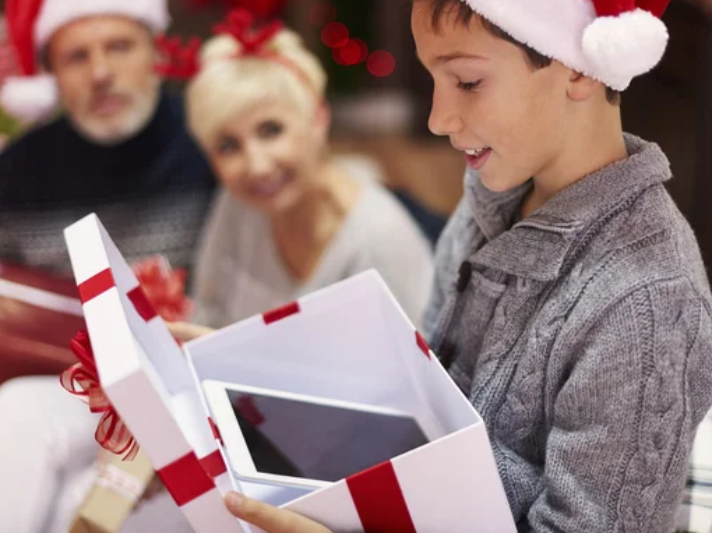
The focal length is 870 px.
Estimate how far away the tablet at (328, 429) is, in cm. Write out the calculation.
Edges: (206, 403), (428, 440)
Real size ≈ 24.2 cm
Size in the image = √((428 - 206)² + (440 - 403)²) = 225 px
Depth = focal length · real size / size in the image = 870 · 24.2 / 225 = 93.6 cm
